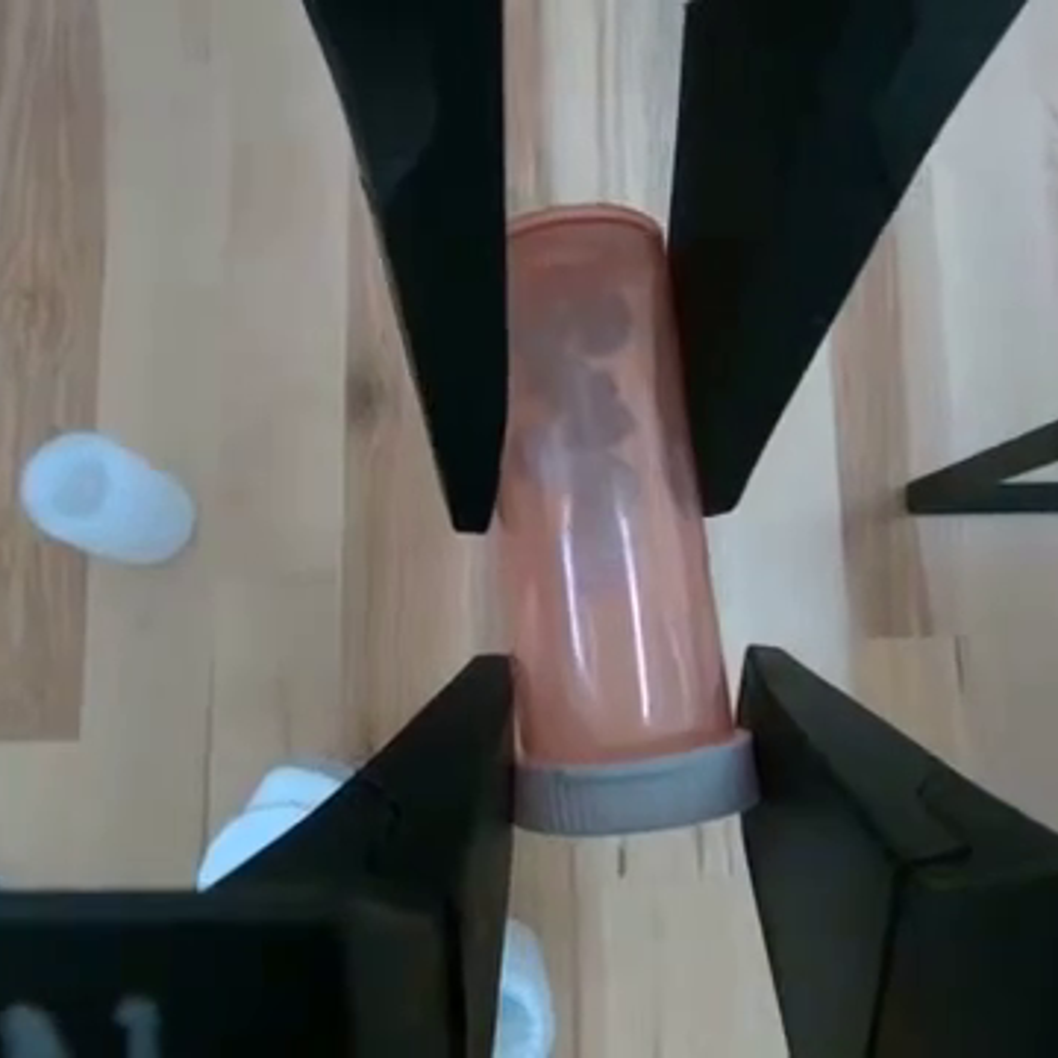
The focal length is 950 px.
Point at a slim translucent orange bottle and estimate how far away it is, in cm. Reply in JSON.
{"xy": [636, 750], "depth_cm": 8.9}
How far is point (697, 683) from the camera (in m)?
0.093
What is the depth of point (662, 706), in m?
0.091
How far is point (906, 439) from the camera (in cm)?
34.5
